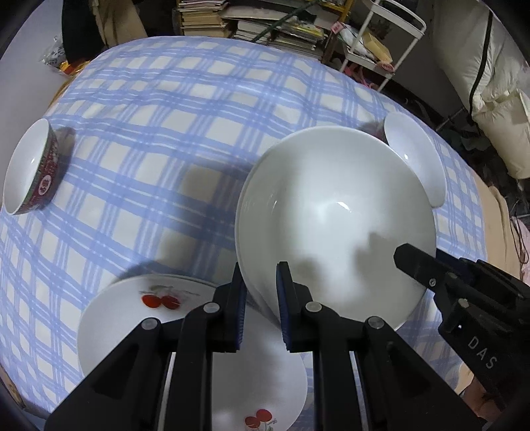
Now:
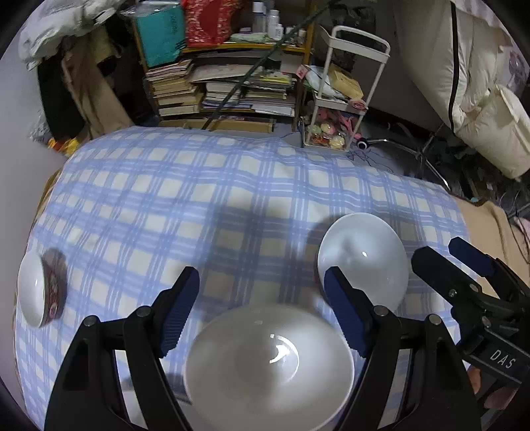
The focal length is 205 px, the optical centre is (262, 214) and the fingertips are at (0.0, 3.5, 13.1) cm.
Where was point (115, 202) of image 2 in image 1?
[152, 78]
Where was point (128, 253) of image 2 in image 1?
[164, 114]
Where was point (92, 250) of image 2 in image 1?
[116, 116]
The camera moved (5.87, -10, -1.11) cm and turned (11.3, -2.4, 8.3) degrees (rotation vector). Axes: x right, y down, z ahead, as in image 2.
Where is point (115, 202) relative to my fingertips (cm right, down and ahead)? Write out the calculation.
In image 1: (152, 78)
Lens distortion: too large to triangulate
Depth by eye ≈ 24.4 cm
Right of the camera ≈ -21.6 cm
Down from the camera ≈ -1.8 cm
From the fingertips = (right, down, depth) - fingertips = (-21.6, -1.8, 24.4) - (0.0, 3.5, 13.1) = (-21.6, -5.3, 11.3) cm
Between the fingers? no
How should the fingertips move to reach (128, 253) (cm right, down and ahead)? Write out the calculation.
In image 1: (164, 114)
Lens distortion: too large to triangulate
Depth by eye ≈ 20.9 cm
Right of the camera ≈ -16.5 cm
Down from the camera ≈ 4.8 cm
From the fingertips = (right, down, depth) - fingertips = (-16.5, 4.8, 20.9) - (0.0, 3.5, 13.1) = (-16.5, 1.3, 7.8) cm
Between the fingers? no
